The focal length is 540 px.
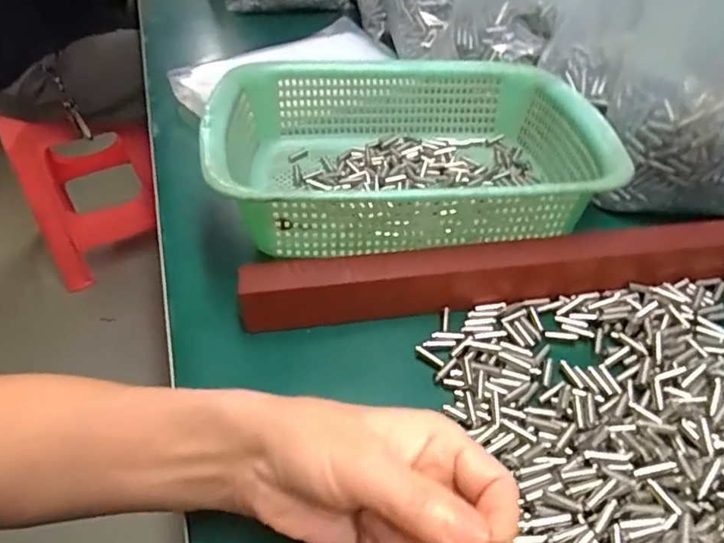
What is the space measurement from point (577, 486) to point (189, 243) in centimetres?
33.1

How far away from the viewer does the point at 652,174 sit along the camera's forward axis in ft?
1.35

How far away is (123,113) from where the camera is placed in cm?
124.5

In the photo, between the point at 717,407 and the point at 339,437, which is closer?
the point at 339,437

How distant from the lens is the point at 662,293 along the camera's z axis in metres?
0.36

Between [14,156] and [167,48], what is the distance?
2.471 ft

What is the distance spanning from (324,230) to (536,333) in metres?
0.16

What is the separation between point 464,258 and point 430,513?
0.21 metres

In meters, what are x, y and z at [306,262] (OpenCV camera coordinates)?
(-0.036, -0.006, 0.354)

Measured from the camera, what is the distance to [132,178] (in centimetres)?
169.5

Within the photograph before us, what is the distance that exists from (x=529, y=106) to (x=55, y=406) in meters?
0.44

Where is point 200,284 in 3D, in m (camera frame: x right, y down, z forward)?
(-0.118, 0.010, 0.403)

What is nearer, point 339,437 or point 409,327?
point 339,437

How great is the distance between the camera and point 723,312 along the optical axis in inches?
14.19

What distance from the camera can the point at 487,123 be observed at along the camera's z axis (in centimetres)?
52.5

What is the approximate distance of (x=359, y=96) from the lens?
50.7 centimetres

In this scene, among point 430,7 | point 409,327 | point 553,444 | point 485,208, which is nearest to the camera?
point 553,444

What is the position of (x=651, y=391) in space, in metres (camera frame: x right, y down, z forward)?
(0.171, 0.071, 0.311)

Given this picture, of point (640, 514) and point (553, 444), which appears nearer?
point (640, 514)

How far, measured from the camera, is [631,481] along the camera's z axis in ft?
0.88

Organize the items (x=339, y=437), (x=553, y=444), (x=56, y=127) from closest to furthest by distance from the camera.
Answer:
(x=339, y=437) < (x=553, y=444) < (x=56, y=127)

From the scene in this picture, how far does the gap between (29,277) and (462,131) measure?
4.988ft

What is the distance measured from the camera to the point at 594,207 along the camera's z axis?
1.518ft
